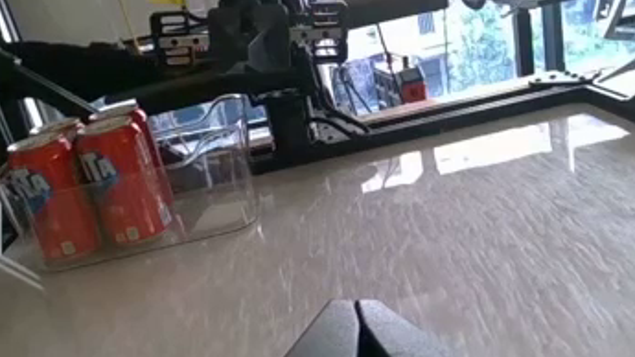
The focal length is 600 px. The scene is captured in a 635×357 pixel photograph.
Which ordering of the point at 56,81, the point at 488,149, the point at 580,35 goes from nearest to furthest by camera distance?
1. the point at 488,149
2. the point at 56,81
3. the point at 580,35

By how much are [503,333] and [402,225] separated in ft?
0.603

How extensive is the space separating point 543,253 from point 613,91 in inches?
15.15

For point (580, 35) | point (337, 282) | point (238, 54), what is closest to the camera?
point (337, 282)

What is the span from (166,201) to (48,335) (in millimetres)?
177

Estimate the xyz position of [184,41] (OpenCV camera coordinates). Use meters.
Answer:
(-0.131, -0.134, 0.595)

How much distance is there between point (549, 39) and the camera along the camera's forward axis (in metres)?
3.038

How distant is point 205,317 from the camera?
17.89 inches

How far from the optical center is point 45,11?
10.485ft

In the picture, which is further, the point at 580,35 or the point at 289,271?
the point at 580,35

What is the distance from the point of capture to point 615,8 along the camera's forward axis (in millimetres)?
3044

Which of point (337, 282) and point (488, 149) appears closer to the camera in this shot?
point (337, 282)

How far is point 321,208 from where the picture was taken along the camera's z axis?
24.11 inches

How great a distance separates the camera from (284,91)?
29.24 inches

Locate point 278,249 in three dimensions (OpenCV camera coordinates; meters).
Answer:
(-0.036, 0.065, 0.544)

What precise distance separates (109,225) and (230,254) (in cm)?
13.9

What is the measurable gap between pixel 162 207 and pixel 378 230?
0.722 feet

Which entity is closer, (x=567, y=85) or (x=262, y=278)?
(x=262, y=278)

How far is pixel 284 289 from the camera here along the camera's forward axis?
47.1 cm

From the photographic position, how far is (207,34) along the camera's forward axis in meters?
0.597

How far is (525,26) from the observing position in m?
2.909

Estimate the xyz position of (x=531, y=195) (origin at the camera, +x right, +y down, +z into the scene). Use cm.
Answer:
(19.2, 1.7, 54.3)

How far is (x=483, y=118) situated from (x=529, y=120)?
2.29 inches
